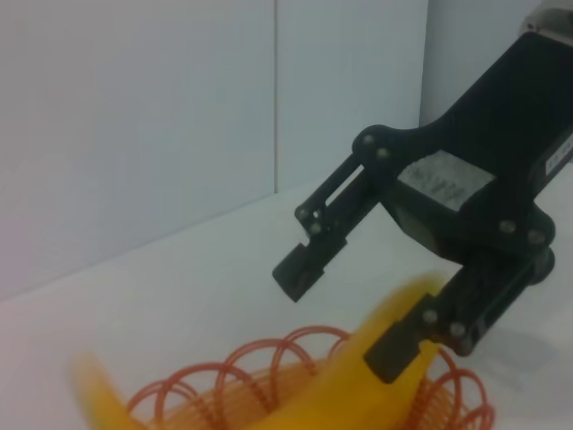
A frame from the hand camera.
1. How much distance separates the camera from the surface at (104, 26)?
~0.467 metres.
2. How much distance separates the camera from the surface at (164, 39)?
~0.515 metres.
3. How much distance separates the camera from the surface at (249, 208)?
~0.654 metres.
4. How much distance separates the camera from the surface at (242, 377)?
~0.297 metres.
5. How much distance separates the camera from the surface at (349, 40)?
~0.735 metres.
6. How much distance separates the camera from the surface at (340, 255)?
~0.543 metres.
